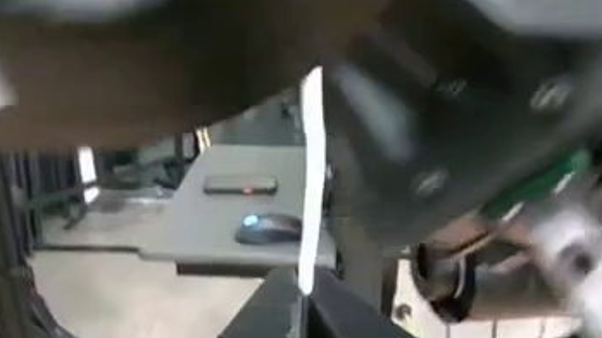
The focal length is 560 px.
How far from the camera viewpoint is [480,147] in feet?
0.351

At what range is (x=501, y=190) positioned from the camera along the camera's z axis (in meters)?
0.106

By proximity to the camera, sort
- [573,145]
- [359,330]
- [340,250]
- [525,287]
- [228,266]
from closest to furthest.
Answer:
1. [359,330]
2. [573,145]
3. [525,287]
4. [340,250]
5. [228,266]

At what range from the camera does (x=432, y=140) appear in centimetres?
11.2

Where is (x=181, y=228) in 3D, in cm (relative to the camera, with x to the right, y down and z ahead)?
(-21.9, 11.0, 100.4)

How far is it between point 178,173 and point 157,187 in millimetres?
164

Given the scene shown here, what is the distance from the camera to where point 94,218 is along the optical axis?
10.587ft

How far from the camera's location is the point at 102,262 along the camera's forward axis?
107.20 inches

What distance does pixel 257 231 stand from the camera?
3.113 ft

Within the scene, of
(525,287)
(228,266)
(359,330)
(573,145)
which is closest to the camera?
(359,330)

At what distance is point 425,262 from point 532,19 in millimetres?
169

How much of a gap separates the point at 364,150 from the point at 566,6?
0.136 feet

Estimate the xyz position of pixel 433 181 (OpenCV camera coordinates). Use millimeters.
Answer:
(25, 3, 110)

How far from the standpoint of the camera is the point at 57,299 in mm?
2385

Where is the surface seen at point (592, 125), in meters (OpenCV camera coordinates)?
(0.049, -0.007, 0.098)

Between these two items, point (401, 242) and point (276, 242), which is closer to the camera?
point (401, 242)

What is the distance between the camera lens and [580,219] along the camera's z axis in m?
0.109

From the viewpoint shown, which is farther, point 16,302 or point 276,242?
point 276,242

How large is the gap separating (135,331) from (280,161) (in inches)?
49.49

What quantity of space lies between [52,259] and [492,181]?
2.972 m

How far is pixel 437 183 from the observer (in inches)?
4.33

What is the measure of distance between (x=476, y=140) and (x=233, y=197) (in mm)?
1043

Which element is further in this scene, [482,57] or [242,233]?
[242,233]
